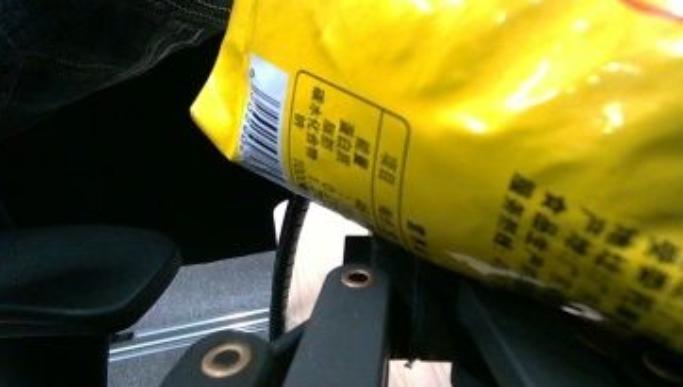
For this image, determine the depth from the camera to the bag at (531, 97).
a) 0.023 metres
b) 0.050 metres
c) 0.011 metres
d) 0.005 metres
b
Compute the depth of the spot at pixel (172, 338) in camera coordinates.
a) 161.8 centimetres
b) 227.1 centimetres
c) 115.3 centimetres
c
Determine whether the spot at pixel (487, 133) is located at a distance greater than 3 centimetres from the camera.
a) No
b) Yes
b
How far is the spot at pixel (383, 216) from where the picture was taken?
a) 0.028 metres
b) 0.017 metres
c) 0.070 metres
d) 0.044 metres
c
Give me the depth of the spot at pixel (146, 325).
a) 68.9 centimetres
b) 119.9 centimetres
b
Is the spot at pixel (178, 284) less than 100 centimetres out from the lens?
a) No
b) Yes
a
